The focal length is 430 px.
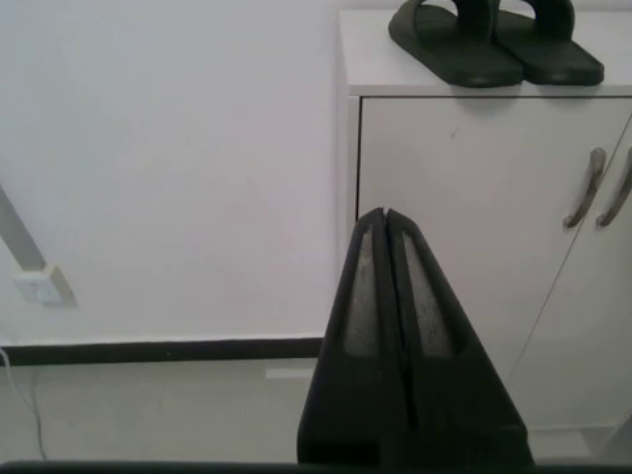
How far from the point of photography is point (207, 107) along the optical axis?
0.71 m

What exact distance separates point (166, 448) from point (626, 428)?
42.48 inches

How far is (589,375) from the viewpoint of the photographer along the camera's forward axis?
704 millimetres

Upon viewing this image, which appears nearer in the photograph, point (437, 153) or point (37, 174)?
point (437, 153)

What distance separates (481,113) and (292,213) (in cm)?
48.6

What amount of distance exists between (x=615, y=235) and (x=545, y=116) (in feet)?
0.69

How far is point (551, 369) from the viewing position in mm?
685

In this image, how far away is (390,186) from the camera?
1.448 ft

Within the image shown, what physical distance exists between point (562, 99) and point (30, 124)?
771 mm

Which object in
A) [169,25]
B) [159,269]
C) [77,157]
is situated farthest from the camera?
[159,269]

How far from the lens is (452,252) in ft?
1.66

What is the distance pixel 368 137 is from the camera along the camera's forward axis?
40.5 centimetres

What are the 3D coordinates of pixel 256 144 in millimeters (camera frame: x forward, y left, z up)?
(744, 102, 158)

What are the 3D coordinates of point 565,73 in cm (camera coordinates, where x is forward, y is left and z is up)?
(36.5, -22.1, 14.6)

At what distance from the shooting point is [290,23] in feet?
2.10

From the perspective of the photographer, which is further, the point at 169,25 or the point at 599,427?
the point at 599,427

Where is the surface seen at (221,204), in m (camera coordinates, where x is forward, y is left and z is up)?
(0.820, 0.176, 0.060)

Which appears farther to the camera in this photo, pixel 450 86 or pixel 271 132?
pixel 271 132

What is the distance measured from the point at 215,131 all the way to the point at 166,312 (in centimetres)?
47.5

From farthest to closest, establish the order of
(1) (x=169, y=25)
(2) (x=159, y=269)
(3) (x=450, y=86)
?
(2) (x=159, y=269) > (1) (x=169, y=25) > (3) (x=450, y=86)

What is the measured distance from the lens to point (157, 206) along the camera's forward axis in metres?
0.82

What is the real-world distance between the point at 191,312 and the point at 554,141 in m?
0.83

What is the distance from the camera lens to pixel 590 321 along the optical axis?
60.6 cm
